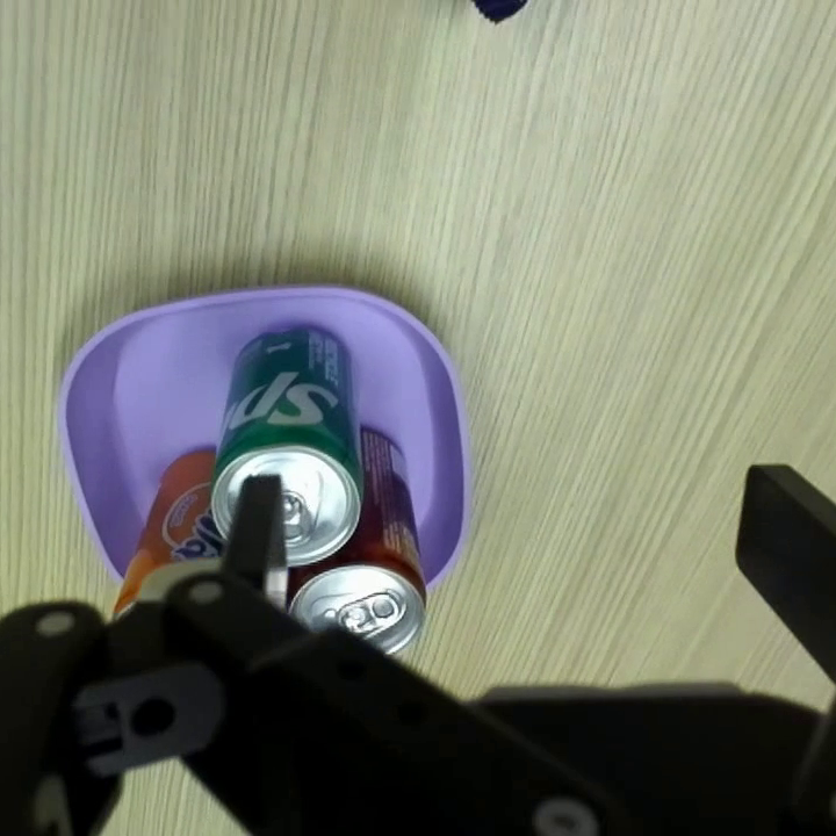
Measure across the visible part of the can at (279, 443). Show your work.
Real size ≈ 5.1 cm
Endpoints: (222, 436), (359, 453)
Size in the image = sqrt((359 - 222)^2 + (453 - 436)^2) = 138 px
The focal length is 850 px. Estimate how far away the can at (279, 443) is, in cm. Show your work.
Depth = focal length * real size / size in the image = 850 * 5.1 / 138 = 31.4 cm
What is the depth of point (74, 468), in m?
0.39
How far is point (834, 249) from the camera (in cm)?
37.6
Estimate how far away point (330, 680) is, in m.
0.09
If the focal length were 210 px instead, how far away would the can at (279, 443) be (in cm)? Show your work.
Depth = focal length * real size / size in the image = 210 * 5.1 / 138 = 7.8 cm
